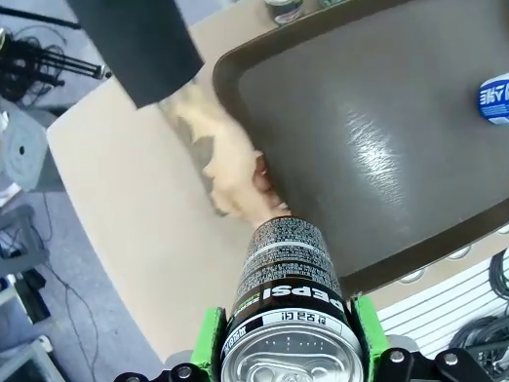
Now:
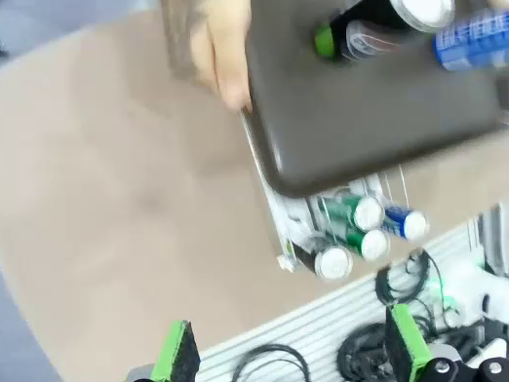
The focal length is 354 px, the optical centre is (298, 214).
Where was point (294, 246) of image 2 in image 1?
hidden
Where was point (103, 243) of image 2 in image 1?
[196, 248]
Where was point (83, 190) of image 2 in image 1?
[172, 202]
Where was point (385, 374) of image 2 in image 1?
[499, 370]
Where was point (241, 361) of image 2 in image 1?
hidden
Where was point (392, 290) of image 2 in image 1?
[508, 281]
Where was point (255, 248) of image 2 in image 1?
hidden
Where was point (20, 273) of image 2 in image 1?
[125, 277]
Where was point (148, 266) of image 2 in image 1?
[239, 267]
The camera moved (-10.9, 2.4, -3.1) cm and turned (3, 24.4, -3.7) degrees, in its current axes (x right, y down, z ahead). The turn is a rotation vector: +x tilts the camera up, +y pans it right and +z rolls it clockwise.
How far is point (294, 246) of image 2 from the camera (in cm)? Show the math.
In image 1: hidden, so can't triangulate
Depth ~ 57.9 cm
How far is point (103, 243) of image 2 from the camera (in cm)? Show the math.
In image 1: (196, 248)
Lens distortion: too large to triangulate
Depth ~ 50.9 cm
